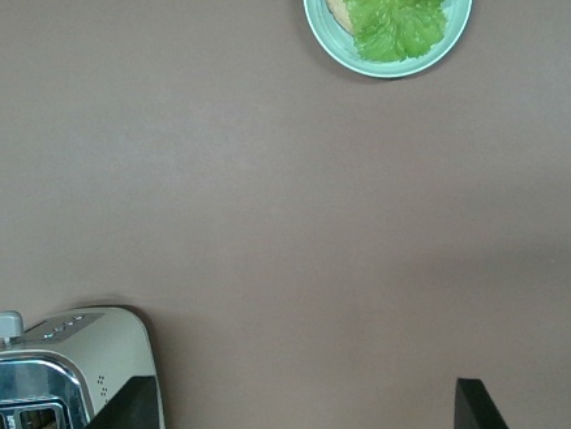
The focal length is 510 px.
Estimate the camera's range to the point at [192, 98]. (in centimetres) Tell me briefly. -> Seen from the camera, the point at [192, 98] lies at a depth of 64.6 centimetres.
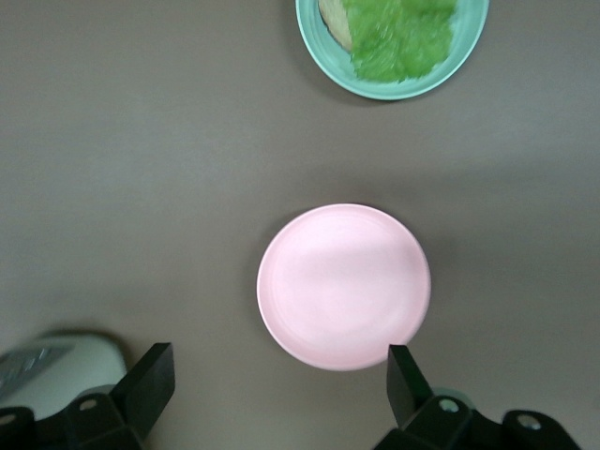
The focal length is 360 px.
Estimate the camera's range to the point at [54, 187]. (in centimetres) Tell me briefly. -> Seen from the camera, the point at [54, 187] lies at a depth of 42.7 centimetres.
